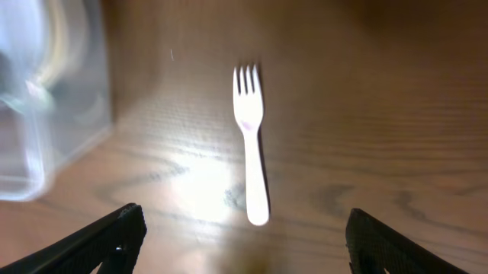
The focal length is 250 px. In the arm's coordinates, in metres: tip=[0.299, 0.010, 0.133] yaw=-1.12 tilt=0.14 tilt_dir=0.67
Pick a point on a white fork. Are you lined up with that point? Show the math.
White fork: at (248, 98)
Where the gripper would land: (247, 131)
Gap right in the image ≈ 0.001 m
Gap up in the image ≈ 0.030 m
Image right, in the arm's axes = (cos(yaw), sin(yaw)) = (cos(-1.12), sin(-1.12)) = (0.436, -0.900)
Image up, in the arm's axes = (-sin(yaw), cos(yaw)) = (0.900, 0.436)
Move = gap right × image right + gap up × image up = 0.001 × (0.436, -0.900) + 0.030 × (0.900, 0.436) = (0.027, 0.012) m
Target = tip + move = (0.299, 0.010) + (0.027, 0.012) = (0.326, 0.022) m
Length of the move = √(0.027² + 0.012²) = 0.030 m
Lined up (within 0.02 m)? 0.030 ≥ 0.02, so no
